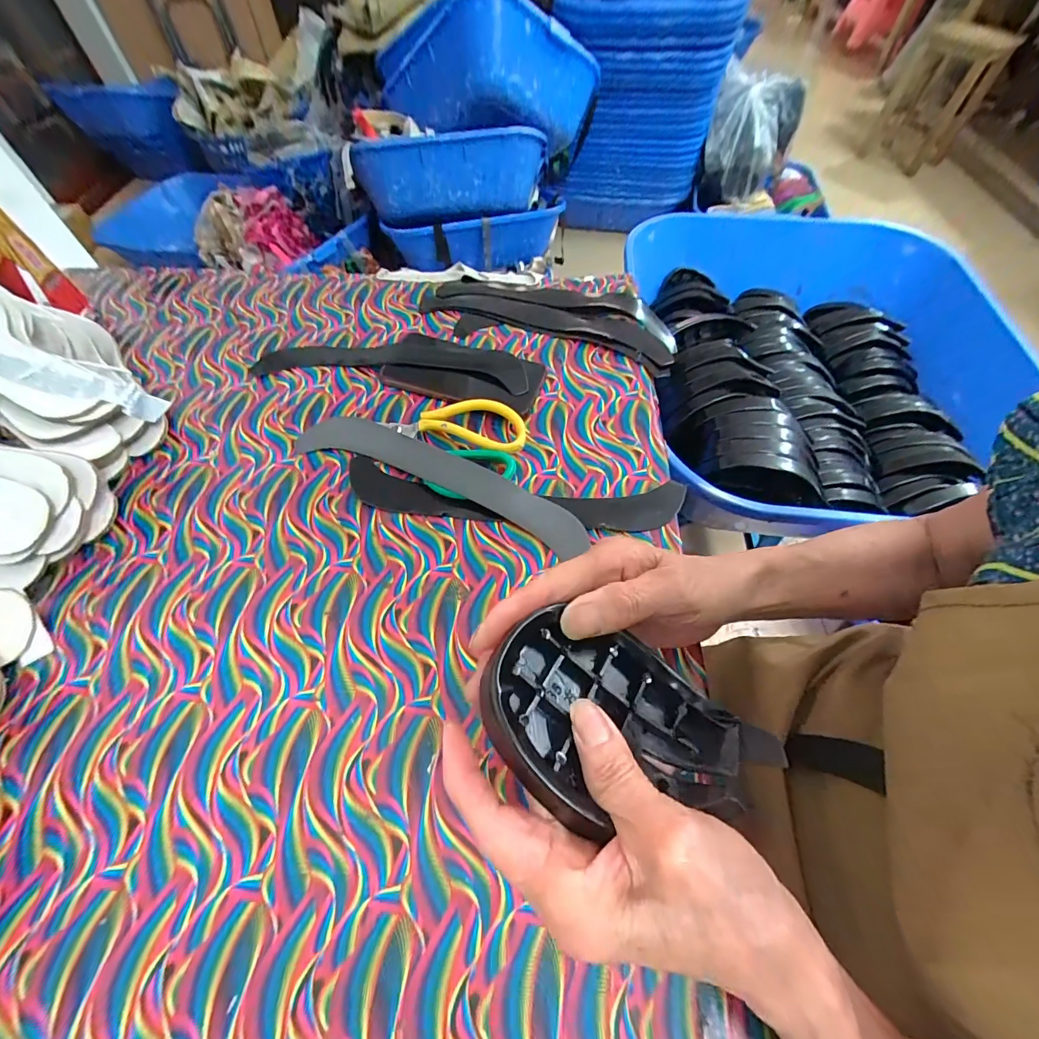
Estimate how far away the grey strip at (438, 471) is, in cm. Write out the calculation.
Edge pixels: (309, 427), (590, 543)
Real size ~ 26.8 cm
Apparent size = sqrt((590 - 309)**2 + (543 - 427)**2) = 304 px
Focal length ~ 440 px
Distance from the camera = focal length * real size / apparent size = 440 * 26.8 / 304 = 38.8 cm
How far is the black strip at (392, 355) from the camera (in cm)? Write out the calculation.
Edge pixels: (259, 359), (527, 378)
Real size ~ 28.8 cm
Apparent size = sqrt((527 - 259)**2 + (378 - 359)**2) = 269 px
Distance from the camera = focal length * real size / apparent size = 440 * 28.8 / 269 = 47.1 cm
